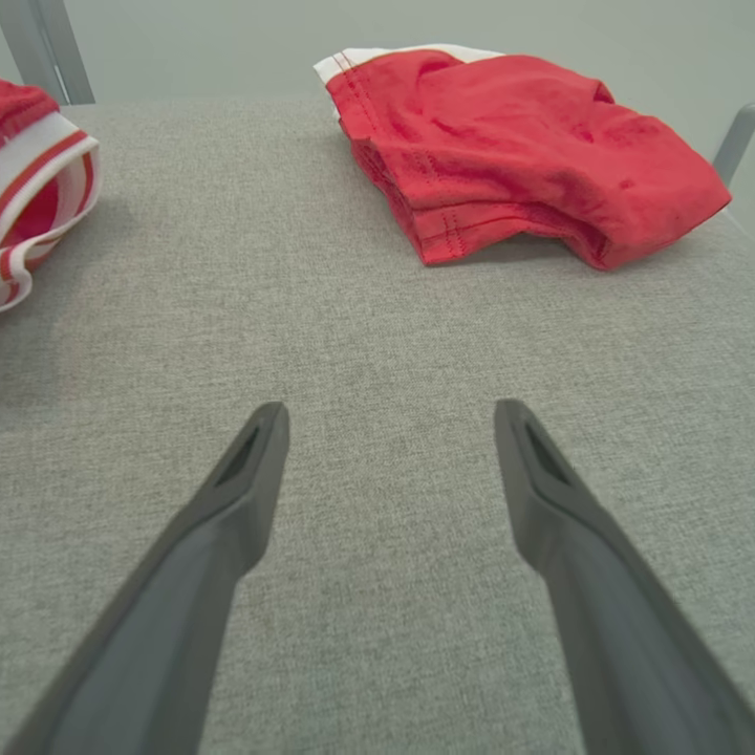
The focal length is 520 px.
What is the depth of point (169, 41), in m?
0.565
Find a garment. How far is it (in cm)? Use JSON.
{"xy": [504, 153], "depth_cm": 22.4}
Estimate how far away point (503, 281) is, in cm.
22.8
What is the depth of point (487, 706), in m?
0.129
